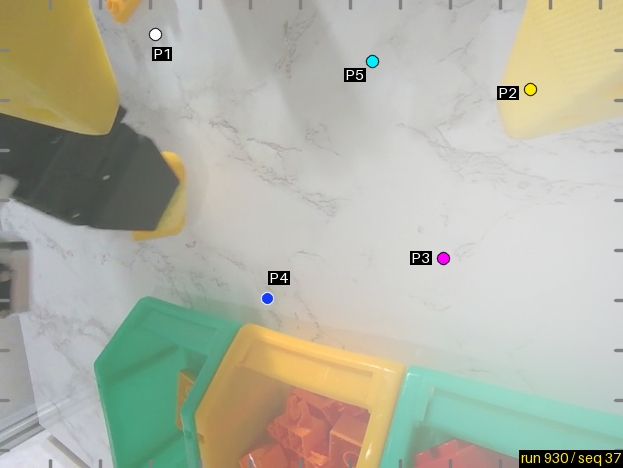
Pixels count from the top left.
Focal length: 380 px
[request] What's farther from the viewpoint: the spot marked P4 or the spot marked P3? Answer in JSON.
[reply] {"value": "spot marked P4"}
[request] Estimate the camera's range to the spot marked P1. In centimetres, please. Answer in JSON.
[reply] {"value_cm": 30.1}
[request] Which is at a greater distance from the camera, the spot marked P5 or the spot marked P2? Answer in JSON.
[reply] {"value": "spot marked P5"}
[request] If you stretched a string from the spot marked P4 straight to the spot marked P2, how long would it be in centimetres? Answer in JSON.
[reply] {"value_cm": 24.1}
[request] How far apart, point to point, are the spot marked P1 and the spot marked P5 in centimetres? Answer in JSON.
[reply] {"value_cm": 19.3}
